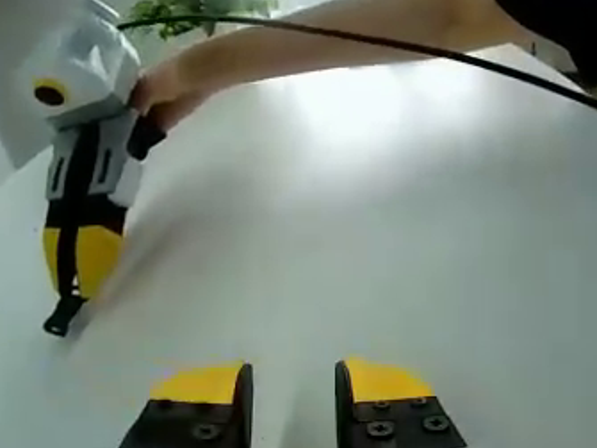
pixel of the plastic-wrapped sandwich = not visible
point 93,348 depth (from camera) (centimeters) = 19.9
